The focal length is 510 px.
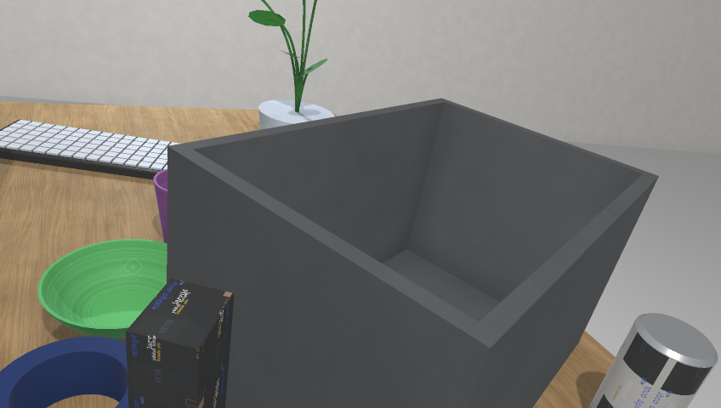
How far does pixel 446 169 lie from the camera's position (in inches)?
25.45

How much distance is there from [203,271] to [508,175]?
375 millimetres

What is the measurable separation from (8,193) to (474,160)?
0.611 metres

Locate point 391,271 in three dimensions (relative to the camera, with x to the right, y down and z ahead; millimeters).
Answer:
(16, 36, 268)

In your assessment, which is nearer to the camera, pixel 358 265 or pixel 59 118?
pixel 358 265

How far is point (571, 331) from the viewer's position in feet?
1.576

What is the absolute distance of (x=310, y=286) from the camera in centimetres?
29.7

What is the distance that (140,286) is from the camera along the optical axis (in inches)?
21.58

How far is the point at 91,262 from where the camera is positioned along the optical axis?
0.532 m

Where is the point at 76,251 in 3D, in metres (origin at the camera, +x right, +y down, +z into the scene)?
(-0.292, 0.049, 0.521)

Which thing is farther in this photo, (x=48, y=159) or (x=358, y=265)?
(x=48, y=159)

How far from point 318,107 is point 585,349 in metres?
0.555

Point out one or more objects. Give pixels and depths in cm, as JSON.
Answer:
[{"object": "bowl", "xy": [104, 286], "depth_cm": 53.4}, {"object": "keyboard", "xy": [83, 149], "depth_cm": 79.1}]

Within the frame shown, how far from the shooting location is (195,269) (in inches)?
14.93

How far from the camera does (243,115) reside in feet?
3.671

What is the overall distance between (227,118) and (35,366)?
2.508 feet

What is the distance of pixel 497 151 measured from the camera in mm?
596

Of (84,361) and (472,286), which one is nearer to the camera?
(84,361)
